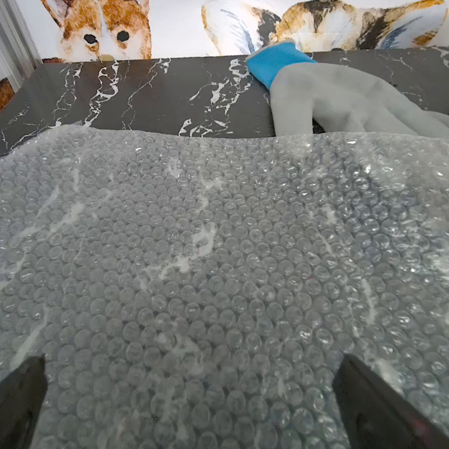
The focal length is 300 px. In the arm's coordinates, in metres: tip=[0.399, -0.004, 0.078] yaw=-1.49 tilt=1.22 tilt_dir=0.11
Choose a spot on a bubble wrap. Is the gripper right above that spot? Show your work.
Bubble wrap: pixel (192, 268)
Going straight down, the gripper lands at: (202, 414)
Gap right in the picture ≈ -0.004 m
Gap up in the picture ≈ 0.073 m
Picture right, in the arm's axes = (cos(yaw), sin(yaw)) = (cos(-1.49), sin(-1.49)) = (0.081, -0.997)
Picture up, in the arm's axes = (-sin(yaw), cos(yaw)) = (0.997, 0.081)
Move = gap right * picture right + gap up * picture up = -0.004 * (0.081, -0.997) + 0.073 * (0.997, 0.081) = (0.072, 0.010) m
New position = tip + move = (0.399, -0.004) + (0.072, 0.010) = (0.471, 0.006) m
Length of the move = sqrt(0.072^2 + 0.010^2) = 0.073 m
Lined up (within 0.02 m)? 0.073 >= 0.02, so no
